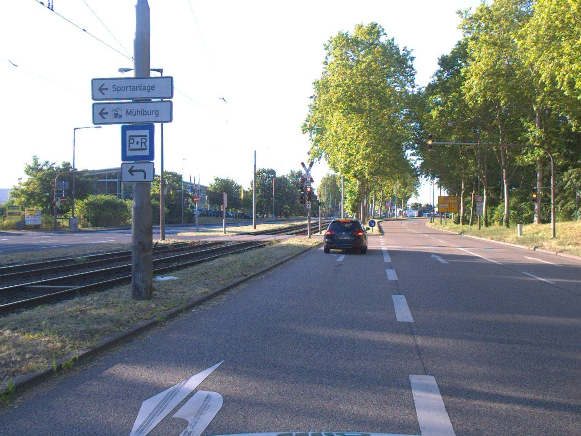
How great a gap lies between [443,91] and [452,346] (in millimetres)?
52099

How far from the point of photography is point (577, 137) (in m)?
52.2

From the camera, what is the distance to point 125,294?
1061 cm

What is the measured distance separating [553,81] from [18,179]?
168ft

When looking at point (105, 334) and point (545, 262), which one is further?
point (545, 262)

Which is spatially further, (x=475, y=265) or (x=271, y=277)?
(x=475, y=265)

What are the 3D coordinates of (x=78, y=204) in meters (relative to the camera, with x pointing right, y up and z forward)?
(-23.77, 1.50, 65.79)

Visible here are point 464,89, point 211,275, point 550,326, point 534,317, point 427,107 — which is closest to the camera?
point 550,326

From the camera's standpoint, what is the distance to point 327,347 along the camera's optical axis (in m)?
6.90

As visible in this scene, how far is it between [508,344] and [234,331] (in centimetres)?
351

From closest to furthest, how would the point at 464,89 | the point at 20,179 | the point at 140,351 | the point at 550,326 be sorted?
the point at 140,351 → the point at 550,326 → the point at 464,89 → the point at 20,179

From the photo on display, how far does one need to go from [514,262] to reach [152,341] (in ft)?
53.8

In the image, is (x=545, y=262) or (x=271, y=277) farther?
(x=545, y=262)

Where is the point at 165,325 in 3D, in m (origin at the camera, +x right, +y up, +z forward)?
(-1.72, -1.40, 8.07)

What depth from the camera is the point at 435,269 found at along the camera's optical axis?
58.2ft

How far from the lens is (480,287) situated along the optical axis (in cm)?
1317

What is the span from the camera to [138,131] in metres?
11.8

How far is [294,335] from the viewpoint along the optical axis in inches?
303

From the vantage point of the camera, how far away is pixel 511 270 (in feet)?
57.6

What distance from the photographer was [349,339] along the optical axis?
7460 mm

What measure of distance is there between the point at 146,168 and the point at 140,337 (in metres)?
3.30

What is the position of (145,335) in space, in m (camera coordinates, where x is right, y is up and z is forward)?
(-1.84, -1.42, 7.44)

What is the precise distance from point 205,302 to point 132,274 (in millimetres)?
7267
